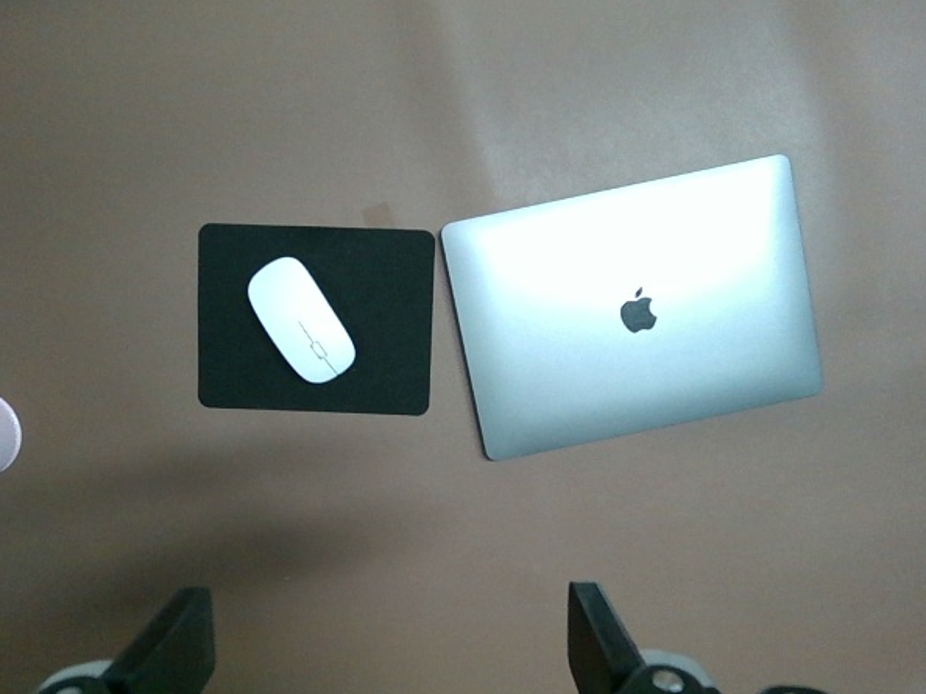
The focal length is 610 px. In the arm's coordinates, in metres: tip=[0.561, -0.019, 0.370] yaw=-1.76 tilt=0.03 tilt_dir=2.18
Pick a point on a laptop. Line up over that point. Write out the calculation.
Laptop: at (639, 308)
Where the gripper would land: (429, 394)
Error right in the picture ≈ 0.184 m
Error up in the picture ≈ 0.073 m
Picture right, in the arm's axes = (cos(yaw), sin(yaw)) = (cos(-1.76), sin(-1.76)) = (-0.188, -0.982)
Picture up, in the arm's axes = (-sin(yaw), cos(yaw)) = (0.982, -0.188)
Move = error right × picture right + error up × picture up = 0.184 × (-0.188, -0.982) + 0.073 × (0.982, -0.188) = (0.037, -0.194) m
Target = tip + move = (0.561, -0.019) + (0.037, -0.194) = (0.598, -0.213) m
Distance to move = √(0.037² + (-0.194)²) = 0.197 m
Lined up already (within 0.02 m)? 0.197 ≥ 0.02, so no
